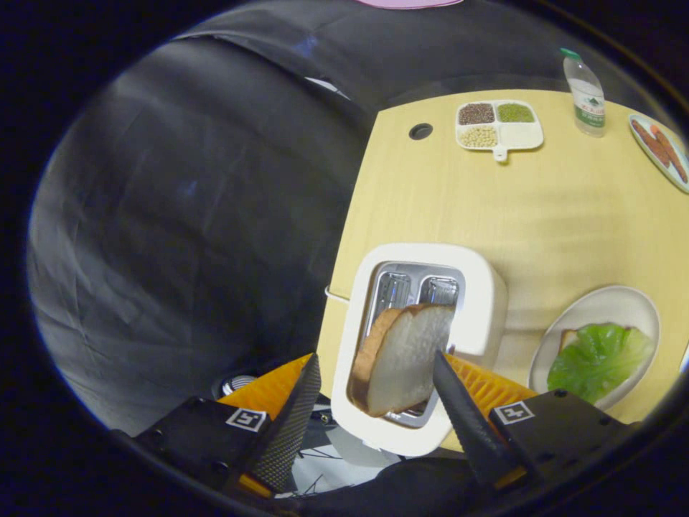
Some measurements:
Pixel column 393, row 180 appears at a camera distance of 435 mm.
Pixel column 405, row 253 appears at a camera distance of 182 mm.
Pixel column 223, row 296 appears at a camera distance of 567 mm.
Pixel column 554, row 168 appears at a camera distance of 224 mm.
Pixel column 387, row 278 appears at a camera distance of 194 mm.
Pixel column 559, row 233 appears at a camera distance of 212 mm.
